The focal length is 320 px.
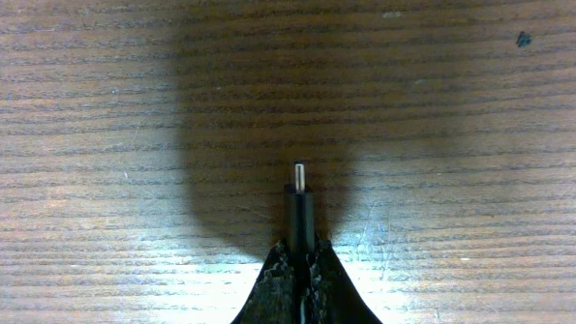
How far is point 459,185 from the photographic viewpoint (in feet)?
0.275

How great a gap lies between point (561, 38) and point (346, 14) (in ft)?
0.164

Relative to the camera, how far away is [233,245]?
92 mm

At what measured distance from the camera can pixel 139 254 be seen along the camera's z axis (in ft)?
0.311

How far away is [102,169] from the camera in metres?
0.085

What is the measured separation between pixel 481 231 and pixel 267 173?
6.4cm

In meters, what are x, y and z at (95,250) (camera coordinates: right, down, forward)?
(-0.058, 0.026, 0.094)

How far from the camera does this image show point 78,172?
0.085 metres

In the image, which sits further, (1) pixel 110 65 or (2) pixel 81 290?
(2) pixel 81 290

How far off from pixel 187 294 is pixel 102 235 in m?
0.031

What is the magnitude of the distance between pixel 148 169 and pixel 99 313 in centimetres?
5.7

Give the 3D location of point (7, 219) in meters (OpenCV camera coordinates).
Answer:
(-0.081, 0.016, 0.091)

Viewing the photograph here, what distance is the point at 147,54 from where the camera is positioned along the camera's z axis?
74mm

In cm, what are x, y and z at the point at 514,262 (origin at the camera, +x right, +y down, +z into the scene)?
(6.8, 3.0, 9.2)

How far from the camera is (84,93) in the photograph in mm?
78

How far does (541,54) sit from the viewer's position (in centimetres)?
7.1

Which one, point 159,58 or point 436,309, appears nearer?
point 159,58

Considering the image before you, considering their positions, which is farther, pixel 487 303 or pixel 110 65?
pixel 487 303

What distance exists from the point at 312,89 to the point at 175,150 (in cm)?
3.9

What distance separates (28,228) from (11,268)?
0.68 inches

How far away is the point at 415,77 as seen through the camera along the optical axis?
0.074 metres
